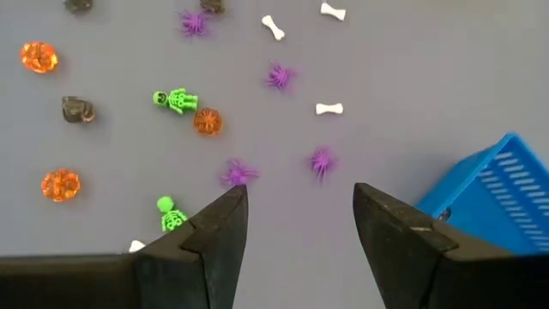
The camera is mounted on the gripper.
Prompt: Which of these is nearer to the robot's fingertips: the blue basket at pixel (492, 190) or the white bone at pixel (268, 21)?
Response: the white bone

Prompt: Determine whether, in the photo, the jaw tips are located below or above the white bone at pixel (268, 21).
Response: below

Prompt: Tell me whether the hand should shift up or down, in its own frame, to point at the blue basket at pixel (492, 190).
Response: down

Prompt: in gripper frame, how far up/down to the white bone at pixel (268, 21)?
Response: 3.2 inches up

